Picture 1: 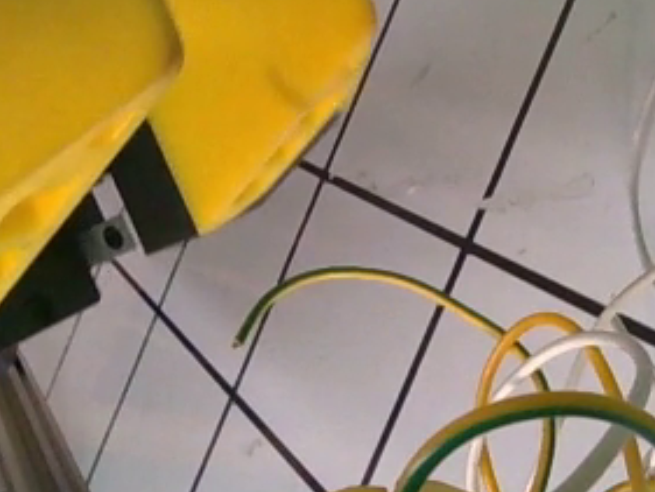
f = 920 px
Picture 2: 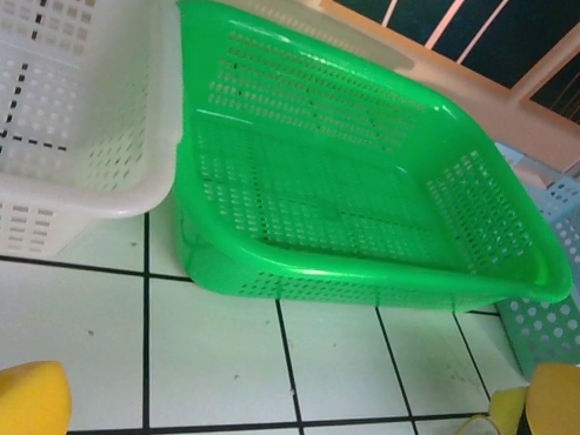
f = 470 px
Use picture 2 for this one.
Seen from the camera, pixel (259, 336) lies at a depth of 12.9 inches.
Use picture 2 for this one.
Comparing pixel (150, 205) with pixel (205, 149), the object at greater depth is pixel (205, 149).
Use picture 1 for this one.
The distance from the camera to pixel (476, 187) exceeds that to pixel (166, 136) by 4.9 inches.
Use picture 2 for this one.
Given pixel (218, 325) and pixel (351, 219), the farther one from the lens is pixel (351, 219).
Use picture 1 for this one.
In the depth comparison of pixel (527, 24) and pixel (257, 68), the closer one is pixel (257, 68).
